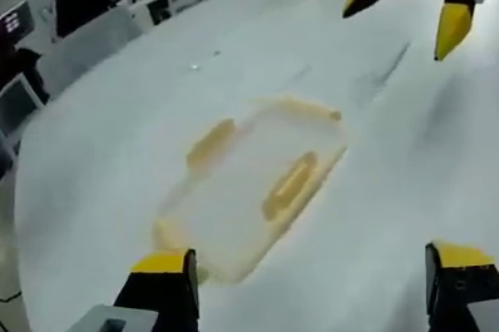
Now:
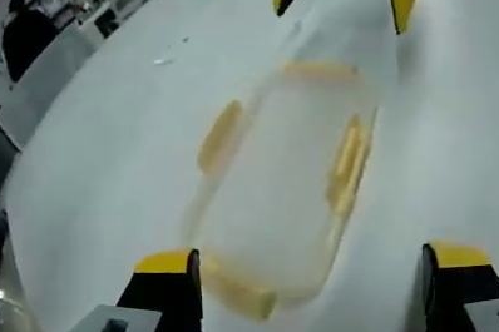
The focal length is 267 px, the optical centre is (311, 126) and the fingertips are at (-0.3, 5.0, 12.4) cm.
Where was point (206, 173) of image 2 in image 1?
[191, 170]
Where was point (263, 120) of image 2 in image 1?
[249, 140]
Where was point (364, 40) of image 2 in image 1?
[357, 92]
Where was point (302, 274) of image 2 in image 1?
[237, 264]
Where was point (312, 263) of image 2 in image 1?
[245, 257]
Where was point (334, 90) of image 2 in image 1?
[315, 128]
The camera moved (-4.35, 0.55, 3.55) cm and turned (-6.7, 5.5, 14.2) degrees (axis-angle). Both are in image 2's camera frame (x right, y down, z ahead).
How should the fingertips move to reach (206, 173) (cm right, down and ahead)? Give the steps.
In image 1: (191, 170)
Lens distortion: noticeable, but triangulation still works here
Corrected for the turn = (191, 170) rotated by (6.7, -5.5, -14.2) degrees = (173, 172)
Parallax in x = 173 - 206 = -33 px
Pixels from centre = 173 - 311 = -138 px
Depth = (focal length * move right - pixels from centre * move ahead) / parallax = (267 * (-4.35) - (-138) * 3.55) / (-33) = (-1161.45 - (-489.9)) / (-33) = -671.55 / (-33) = 20.3 cm
Right of the camera ≈ -8.5 cm
Down from the camera ≈ 3.8 cm
From the fingertips = (right, down, depth) - fingertips = (-8.5, 3.8, 20.3) - (-0.3, 5.0, 12.4) = (-8.2, -1.2, 7.9) cm
Would closing now pinch that exact spot? no
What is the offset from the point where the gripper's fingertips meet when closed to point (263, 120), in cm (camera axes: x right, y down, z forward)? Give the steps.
In image 1: (249, 140)
Lens distortion: small
Corrected for the turn = (249, 140) rotated by (6.7, -5.5, -14.2) degrees = (223, 127)
Parallax in x = 223 - 263 = -40 px
Pixels from centre = 223 - 311 = -88 px
Depth = (focal length * move right - pixels from centre * move ahead) / parallax = (267 * (-4.35) - (-88) * 3.55) / (-40) = (-1161.45 - (-312.4)) / (-40) = -849.05 / (-40) = 21.2 cm
Right of the camera = (x - centre x) * depth / focal length = (263 - 311) * 21.2 / 267 = -3.8 cm
Down from the camera = (y - centre y) * depth / focal length = (120 - 126) * 21.2 / 267 = -0.5 cm
From the fingertips = (right, down, depth) - fingertips = (-3.8, -0.5, 21.2) - (-0.3, 5.0, 12.4) = (-3.5, -5.5, 8.8) cm
Would closing now pinch that exact spot? no
